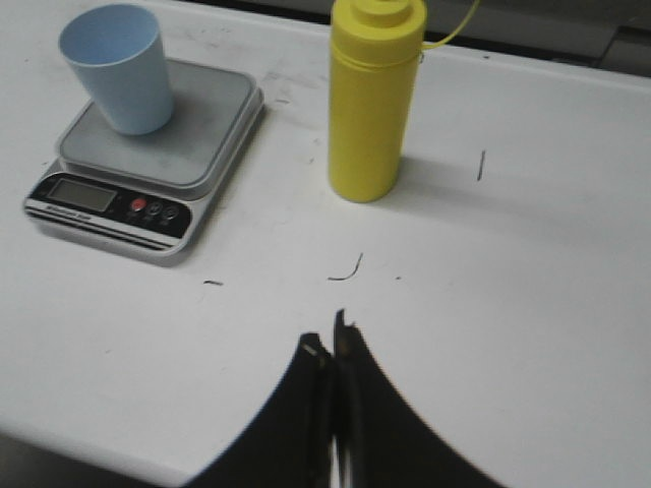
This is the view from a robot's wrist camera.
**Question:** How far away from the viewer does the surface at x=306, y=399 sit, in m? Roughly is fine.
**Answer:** The depth is 0.08 metres.

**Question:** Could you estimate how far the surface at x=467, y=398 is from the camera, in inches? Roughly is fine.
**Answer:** That's 14 inches.

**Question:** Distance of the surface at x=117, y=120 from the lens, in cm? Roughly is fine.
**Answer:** Somewhere near 42 centimetres.

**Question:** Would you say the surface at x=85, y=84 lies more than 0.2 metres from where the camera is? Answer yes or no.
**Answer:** yes

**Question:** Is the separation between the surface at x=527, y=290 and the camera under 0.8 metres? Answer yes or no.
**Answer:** yes

